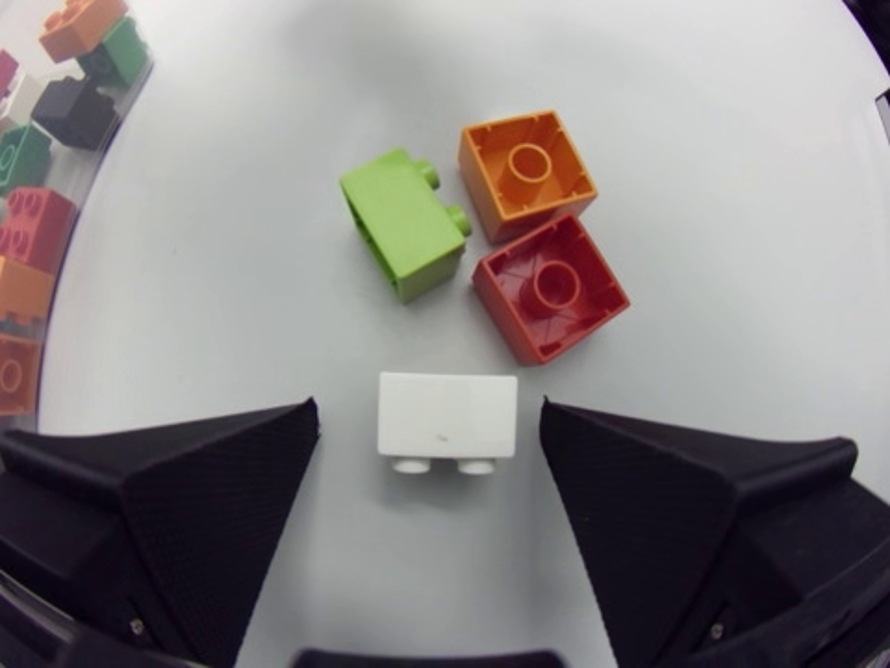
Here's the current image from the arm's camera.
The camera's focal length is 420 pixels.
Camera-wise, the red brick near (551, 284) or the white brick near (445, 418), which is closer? The white brick
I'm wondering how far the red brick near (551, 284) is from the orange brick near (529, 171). Approx. 3.6 centimeters
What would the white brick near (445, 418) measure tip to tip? Approx. 3.1 centimeters
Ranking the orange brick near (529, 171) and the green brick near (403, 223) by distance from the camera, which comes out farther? The orange brick
